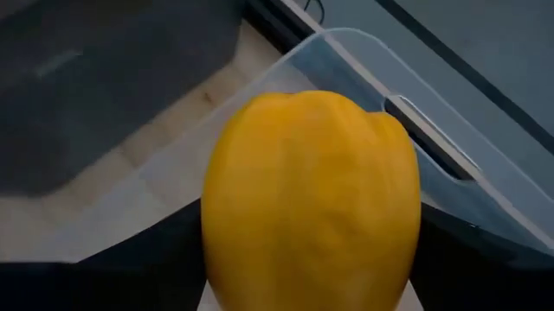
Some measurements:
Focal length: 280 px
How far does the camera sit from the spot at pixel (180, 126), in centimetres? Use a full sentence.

From the viewpoint of this photo, the spot at pixel (180, 126) is 18.8 cm away.

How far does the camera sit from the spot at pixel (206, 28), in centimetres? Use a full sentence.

From the viewpoint of this photo, the spot at pixel (206, 28) is 15.8 cm away.

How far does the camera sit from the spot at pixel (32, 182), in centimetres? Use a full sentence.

From the viewpoint of this photo, the spot at pixel (32, 182) is 16.4 cm away.

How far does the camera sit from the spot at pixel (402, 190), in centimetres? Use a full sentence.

From the viewpoint of this photo, the spot at pixel (402, 190) is 7.5 cm away.

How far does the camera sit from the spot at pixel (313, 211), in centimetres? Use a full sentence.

From the viewpoint of this photo, the spot at pixel (313, 211) is 7.1 cm away.

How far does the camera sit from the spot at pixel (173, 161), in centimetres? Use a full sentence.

From the viewpoint of this photo, the spot at pixel (173, 161) is 18.1 cm away.

